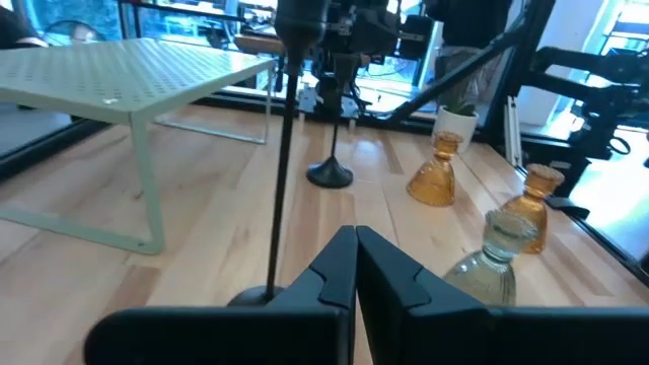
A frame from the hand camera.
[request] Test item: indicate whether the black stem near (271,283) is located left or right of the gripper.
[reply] left
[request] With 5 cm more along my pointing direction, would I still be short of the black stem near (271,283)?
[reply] Yes
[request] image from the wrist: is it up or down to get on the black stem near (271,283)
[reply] down
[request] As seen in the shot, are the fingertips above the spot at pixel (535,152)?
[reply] No
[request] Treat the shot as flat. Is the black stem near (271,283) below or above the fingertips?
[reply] Below
